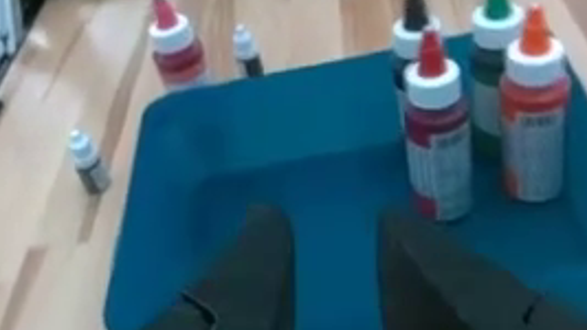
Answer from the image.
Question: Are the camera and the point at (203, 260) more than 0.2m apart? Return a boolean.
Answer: True

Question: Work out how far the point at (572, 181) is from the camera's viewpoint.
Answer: The point at (572, 181) sits about 0.404m away.

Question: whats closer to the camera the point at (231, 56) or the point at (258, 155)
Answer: Closer: the point at (258, 155)

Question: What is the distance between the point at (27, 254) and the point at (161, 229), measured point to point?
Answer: Estimated: 0.112m.

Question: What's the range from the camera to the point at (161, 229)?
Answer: 0.428m.

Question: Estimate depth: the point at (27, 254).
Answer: Looks like 0.476m.

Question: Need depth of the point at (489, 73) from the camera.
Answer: Its depth is about 0.401m.

